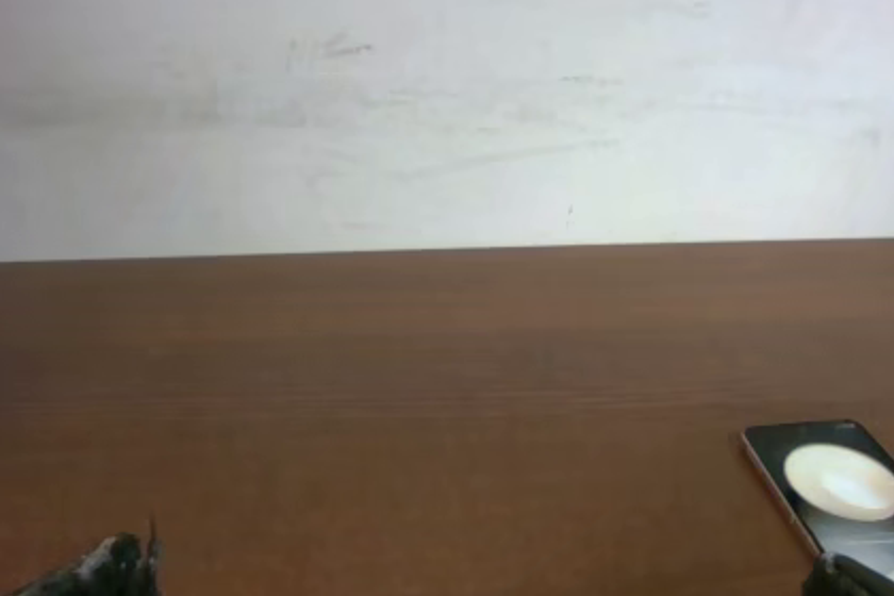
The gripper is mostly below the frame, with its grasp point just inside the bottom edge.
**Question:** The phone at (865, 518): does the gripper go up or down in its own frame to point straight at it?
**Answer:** Down.

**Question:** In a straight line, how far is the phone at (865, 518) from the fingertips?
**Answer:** 0.307 metres.

